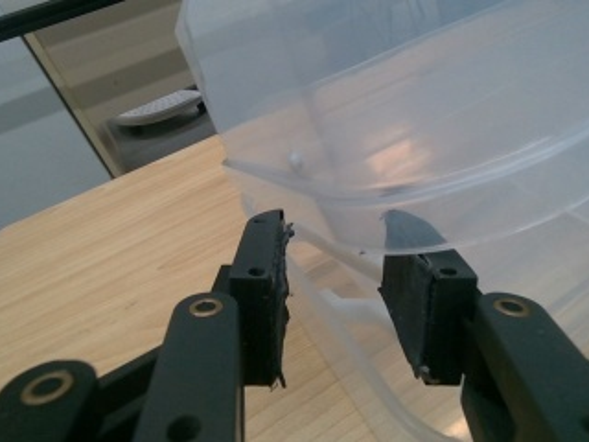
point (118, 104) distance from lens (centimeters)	132
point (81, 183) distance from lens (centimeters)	136
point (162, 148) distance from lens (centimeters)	177
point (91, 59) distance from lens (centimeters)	122
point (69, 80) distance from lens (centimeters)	122
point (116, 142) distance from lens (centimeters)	189
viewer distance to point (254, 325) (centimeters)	8
